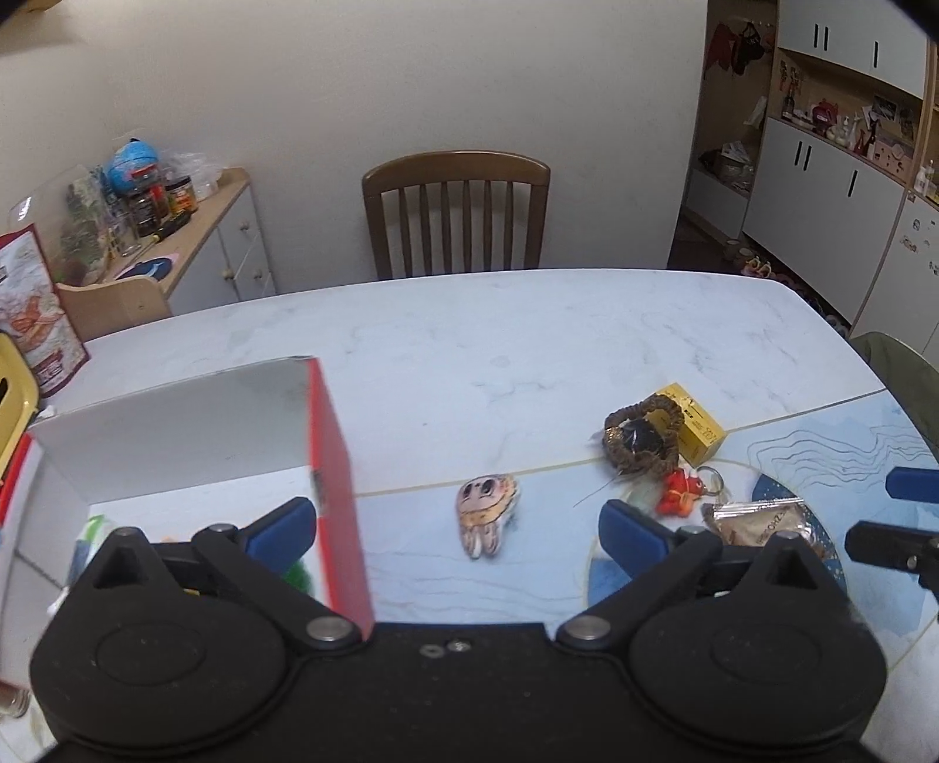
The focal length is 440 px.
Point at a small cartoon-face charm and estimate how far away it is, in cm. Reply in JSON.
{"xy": [487, 514], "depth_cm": 27.6}
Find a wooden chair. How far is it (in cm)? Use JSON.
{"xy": [457, 168], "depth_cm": 92.5}
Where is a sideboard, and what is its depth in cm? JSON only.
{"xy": [200, 235], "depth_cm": 64.9}
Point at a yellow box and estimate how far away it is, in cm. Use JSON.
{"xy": [696, 423], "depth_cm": 32.8}
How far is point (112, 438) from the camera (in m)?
0.262
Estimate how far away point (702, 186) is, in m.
2.368
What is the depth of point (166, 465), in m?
0.295
